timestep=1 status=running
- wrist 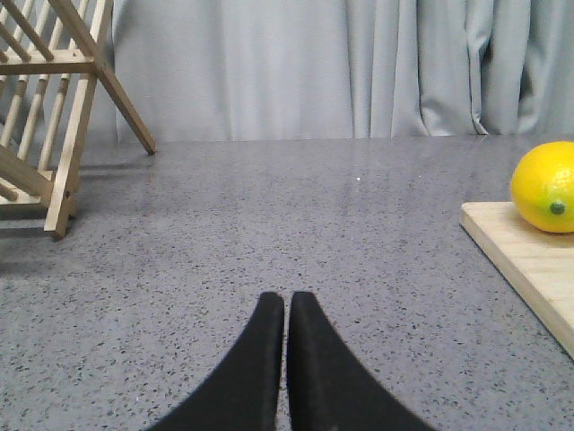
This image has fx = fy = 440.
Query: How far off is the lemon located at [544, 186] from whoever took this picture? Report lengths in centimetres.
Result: 30.2
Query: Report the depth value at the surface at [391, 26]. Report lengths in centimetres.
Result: 62.9
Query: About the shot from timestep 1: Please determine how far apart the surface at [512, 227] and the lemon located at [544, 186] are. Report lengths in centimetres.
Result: 4.9
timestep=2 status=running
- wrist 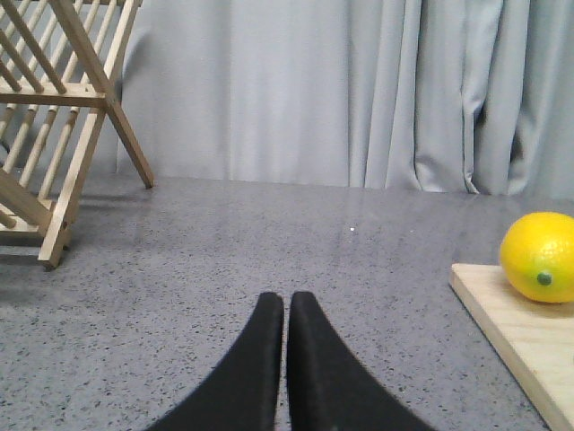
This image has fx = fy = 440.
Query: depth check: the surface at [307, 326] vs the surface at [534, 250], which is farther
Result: surface at [534, 250]
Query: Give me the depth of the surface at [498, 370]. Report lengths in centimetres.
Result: 28.5
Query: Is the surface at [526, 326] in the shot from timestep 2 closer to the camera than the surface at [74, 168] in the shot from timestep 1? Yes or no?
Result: yes
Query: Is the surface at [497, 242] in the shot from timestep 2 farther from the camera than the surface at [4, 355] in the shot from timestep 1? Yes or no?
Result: yes
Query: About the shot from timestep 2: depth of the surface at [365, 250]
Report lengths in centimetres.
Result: 46.4
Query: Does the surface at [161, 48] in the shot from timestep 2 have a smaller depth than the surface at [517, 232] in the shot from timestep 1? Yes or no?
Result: no
